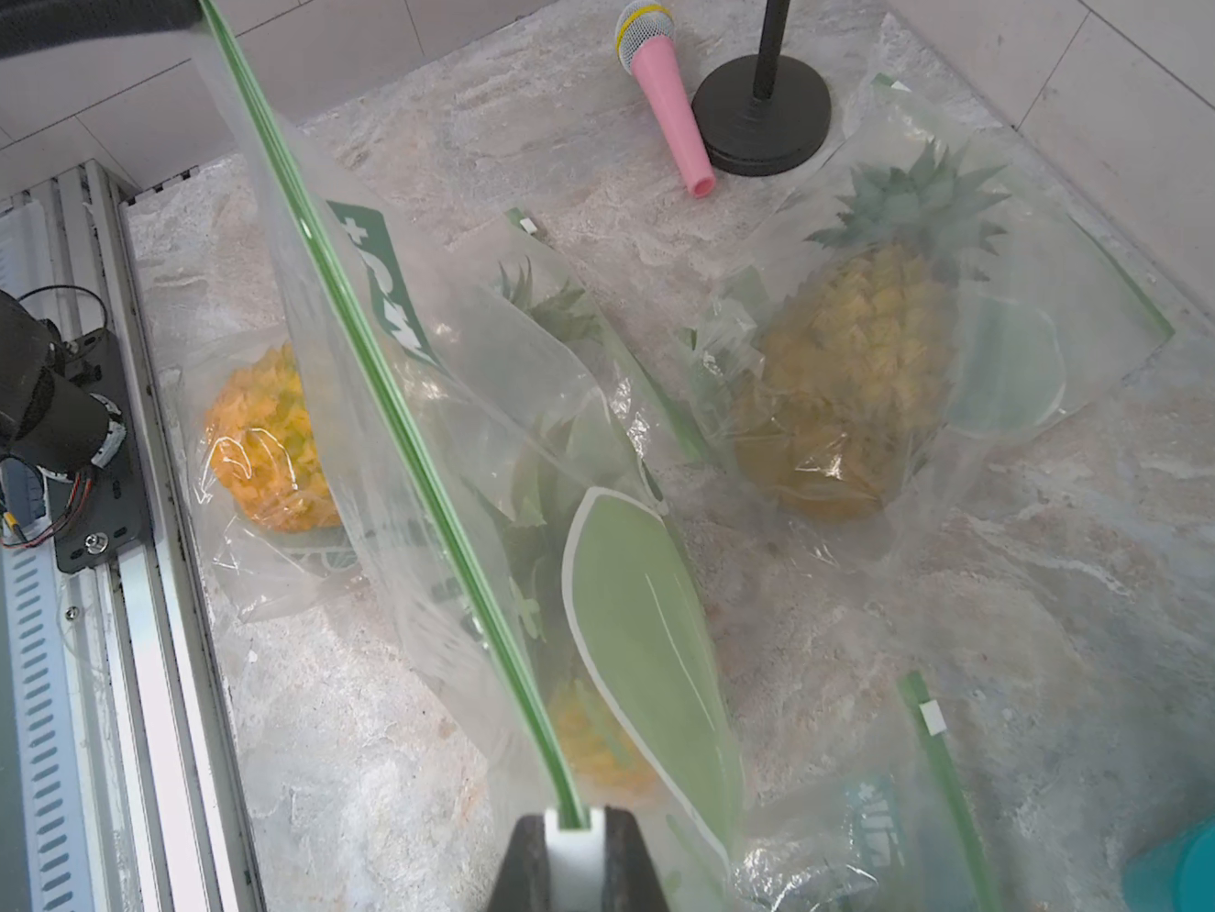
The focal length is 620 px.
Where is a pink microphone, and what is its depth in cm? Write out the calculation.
Pixel: (642, 28)
Opposite edges: (634, 1), (686, 186)
Size in the image = √((686 − 634)² + (186 − 1)²) = 192 px
Real size ≈ 15.8 cm
Distance = focal length × real size / size in the image = 620 × 15.8 / 192 = 51.0 cm
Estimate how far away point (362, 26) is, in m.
0.645
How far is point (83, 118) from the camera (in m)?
0.610
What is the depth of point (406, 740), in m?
0.400
